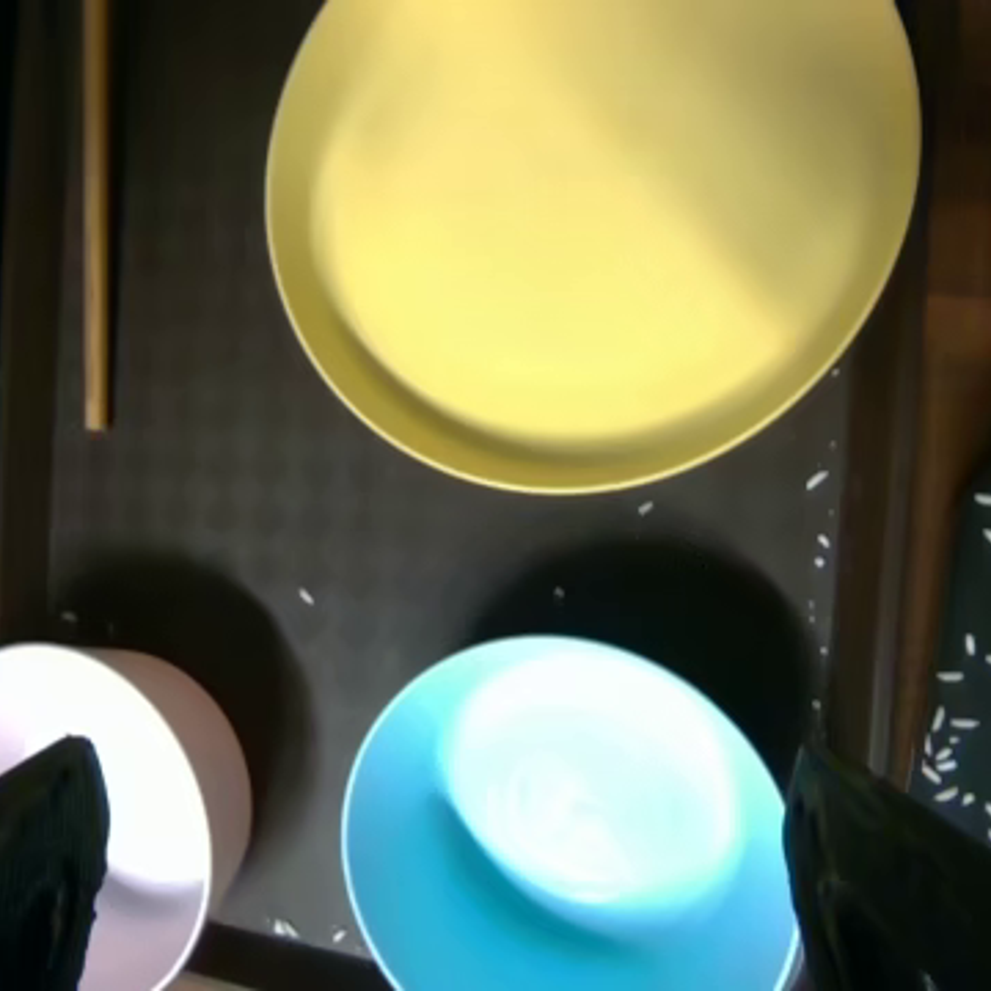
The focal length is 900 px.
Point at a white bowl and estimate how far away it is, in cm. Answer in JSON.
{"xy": [42, 692], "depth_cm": 30.4}
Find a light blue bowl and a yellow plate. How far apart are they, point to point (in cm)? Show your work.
Light blue bowl: at (494, 907), depth: about 27.5 cm
Yellow plate: at (593, 180), depth: about 26.9 cm
Gap in the image plane: about 22.4 cm
Depth gap = 27.5 - 26.9 = 0.6 cm
Total distance = sqrt(gap in the image plane^2 + depth gap^2) = sqrt(22.4^2 + 0.6^2) = 22.4 cm
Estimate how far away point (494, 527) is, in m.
0.281
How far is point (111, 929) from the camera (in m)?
0.315
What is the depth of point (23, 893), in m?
0.078
